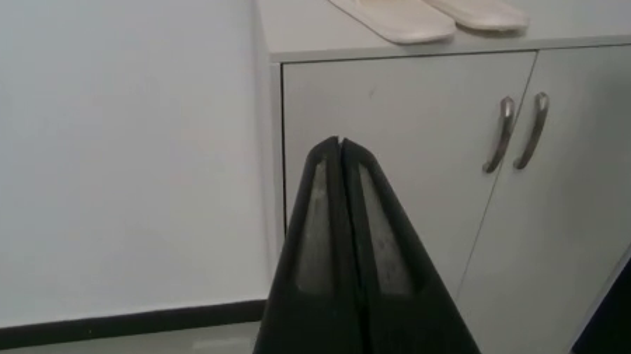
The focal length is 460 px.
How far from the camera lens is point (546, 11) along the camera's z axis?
383 millimetres

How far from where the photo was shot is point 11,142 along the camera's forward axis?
0.53 meters

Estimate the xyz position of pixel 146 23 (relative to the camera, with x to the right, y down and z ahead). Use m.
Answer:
(-0.181, -0.165, 0.483)

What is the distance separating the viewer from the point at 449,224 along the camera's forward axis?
433 mm

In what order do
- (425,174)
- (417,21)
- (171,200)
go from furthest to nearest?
(171,200)
(425,174)
(417,21)

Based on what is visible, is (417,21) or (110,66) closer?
(417,21)

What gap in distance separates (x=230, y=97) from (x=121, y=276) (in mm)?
343

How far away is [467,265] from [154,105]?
39.4cm

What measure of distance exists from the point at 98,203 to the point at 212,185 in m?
0.15

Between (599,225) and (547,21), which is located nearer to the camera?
(547,21)

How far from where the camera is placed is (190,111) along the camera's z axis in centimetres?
54.8

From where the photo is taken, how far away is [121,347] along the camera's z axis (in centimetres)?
74.6

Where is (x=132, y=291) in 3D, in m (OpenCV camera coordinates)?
(-0.286, 0.179, 0.710)

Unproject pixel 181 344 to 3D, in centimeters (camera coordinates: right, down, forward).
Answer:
(-22.3, 27.9, 75.6)

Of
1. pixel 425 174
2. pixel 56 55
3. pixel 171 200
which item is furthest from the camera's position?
pixel 171 200

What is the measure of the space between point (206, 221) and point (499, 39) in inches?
18.25

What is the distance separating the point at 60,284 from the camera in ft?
2.21

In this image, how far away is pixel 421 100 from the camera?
0.34m

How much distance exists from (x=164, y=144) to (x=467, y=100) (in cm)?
37.5

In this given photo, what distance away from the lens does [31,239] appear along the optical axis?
0.62m

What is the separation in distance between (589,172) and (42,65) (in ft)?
1.85

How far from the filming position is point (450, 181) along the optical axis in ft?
1.31

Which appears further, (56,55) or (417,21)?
(56,55)
